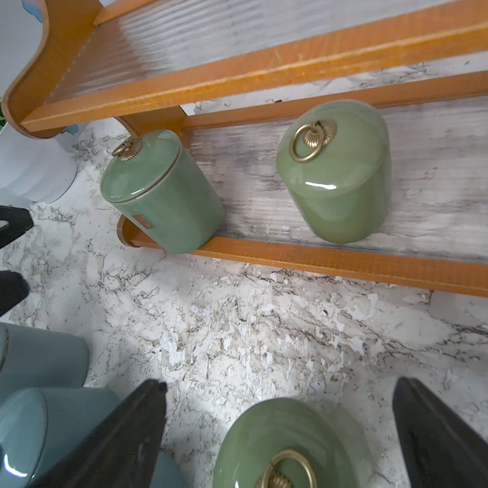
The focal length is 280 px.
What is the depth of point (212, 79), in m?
0.14
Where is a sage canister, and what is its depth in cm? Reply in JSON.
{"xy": [286, 439], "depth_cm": 12.0}
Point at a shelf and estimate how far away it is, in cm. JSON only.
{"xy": [387, 268], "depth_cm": 20.3}
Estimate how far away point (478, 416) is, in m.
0.17
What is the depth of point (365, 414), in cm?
19.2
